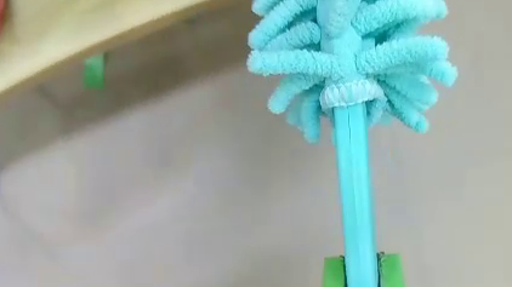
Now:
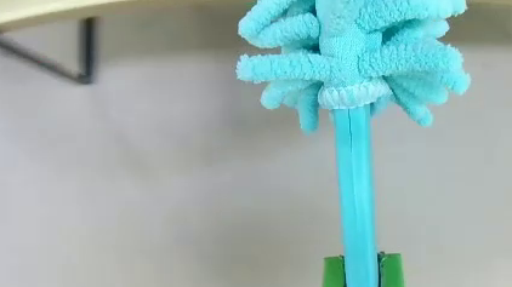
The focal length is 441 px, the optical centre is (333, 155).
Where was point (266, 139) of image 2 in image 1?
[130, 190]
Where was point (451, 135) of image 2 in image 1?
[289, 132]
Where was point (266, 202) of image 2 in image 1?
[146, 242]
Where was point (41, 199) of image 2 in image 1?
out of view
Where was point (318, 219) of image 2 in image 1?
[193, 243]
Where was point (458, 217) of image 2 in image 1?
[321, 202]
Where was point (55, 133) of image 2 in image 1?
out of view
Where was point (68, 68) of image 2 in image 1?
out of view
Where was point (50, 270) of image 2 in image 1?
out of view
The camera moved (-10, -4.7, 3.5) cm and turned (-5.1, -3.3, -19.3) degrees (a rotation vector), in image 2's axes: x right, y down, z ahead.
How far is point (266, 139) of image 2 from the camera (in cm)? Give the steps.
Match in image 1: (130, 190)
Lens distortion: too large to triangulate
Depth ≈ 32.8 cm
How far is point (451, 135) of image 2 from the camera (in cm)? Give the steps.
Match in image 1: (289, 132)
Lens distortion: small
Corrected for the turn = (289, 132) rotated by (5.1, 3.3, 19.3) degrees = (330, 84)
Shift in x = 330 − 451 = -121 px
Pixels from centre = 330 − 333 = -3 px
Depth = (focal length × move right − pixels from centre × move ahead) ÷ shift = (441 × (-10) − (-3) × 3.5) ÷ (-121) = (-4410 − (-10.5)) ÷ (-121) = -4399.5 ÷ (-121) = 36.4 cm
